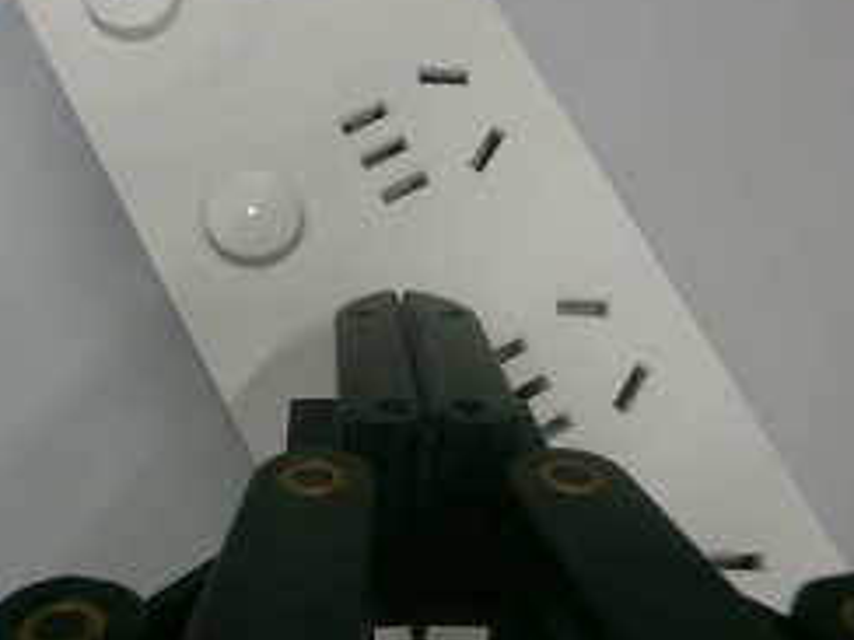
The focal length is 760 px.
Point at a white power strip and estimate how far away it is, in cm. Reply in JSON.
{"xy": [334, 138], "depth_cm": 11.6}
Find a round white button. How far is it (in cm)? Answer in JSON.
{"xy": [257, 208], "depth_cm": 11.2}
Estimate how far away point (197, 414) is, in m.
0.14
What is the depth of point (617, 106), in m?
0.15
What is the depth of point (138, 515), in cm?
13.4
